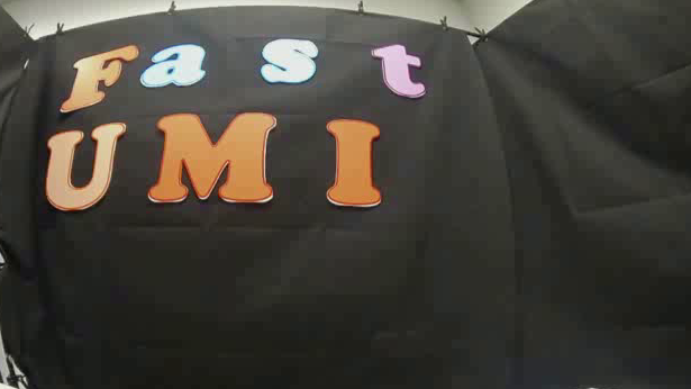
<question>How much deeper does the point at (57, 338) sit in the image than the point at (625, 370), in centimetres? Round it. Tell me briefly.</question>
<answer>Estimated 21 cm.</answer>
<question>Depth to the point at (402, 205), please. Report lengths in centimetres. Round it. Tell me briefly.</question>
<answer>Roughly 118 cm.</answer>
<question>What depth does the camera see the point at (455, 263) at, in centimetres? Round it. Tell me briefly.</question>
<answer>116 cm or so.</answer>
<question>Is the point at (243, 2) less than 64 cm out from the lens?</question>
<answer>no</answer>
